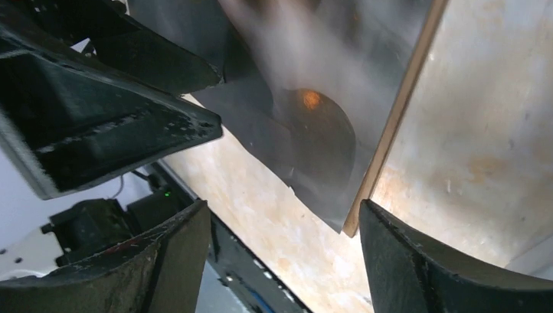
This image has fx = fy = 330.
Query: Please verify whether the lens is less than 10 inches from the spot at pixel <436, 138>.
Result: yes
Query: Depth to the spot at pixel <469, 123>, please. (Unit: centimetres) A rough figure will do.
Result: around 12 centimetres
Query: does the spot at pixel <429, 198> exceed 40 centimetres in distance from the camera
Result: no
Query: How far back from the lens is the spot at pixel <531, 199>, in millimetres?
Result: around 115 millimetres
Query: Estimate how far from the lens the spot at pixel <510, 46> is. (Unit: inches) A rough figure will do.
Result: around 4 inches
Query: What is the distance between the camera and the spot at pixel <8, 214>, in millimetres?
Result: around 637 millimetres
